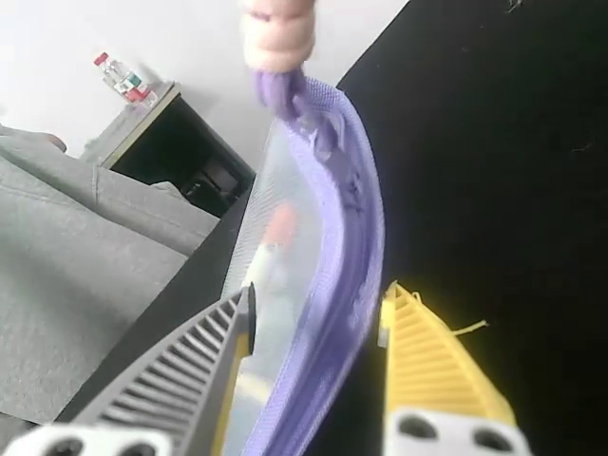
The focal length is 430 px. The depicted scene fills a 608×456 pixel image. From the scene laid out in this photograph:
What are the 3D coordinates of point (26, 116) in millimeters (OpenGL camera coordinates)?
(-1019, 404, -1652)

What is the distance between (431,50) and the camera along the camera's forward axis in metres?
0.429

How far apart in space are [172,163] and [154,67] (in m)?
0.363

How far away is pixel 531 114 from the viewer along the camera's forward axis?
11.15 inches

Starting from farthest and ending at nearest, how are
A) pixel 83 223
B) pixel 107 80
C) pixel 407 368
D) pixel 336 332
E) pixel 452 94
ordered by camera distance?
pixel 107 80 → pixel 83 223 → pixel 452 94 → pixel 336 332 → pixel 407 368

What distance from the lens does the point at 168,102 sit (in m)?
1.563

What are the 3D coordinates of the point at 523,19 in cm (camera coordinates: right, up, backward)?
(19.1, 16.8, -35.8)

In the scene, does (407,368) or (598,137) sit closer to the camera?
(407,368)

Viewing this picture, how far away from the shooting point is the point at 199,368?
0.090 metres

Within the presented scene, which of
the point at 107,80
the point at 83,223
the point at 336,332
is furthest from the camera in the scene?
the point at 107,80

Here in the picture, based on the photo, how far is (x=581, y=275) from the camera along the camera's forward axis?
7.80 inches

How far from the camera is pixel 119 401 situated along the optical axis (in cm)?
8.0

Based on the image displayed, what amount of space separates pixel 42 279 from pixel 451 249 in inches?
20.70

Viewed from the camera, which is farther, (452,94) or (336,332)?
(452,94)

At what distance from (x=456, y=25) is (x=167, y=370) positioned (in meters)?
0.450

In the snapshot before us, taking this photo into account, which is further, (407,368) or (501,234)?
(501,234)

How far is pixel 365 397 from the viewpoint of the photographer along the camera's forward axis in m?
0.231

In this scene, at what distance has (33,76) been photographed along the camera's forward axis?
158.4cm

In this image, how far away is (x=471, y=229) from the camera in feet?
0.839

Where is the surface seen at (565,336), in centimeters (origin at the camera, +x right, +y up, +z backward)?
(11.7, -4.9, -18.6)

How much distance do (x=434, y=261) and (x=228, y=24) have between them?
1.484m

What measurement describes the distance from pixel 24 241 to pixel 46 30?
4.215 feet

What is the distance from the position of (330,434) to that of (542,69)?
10.95 inches
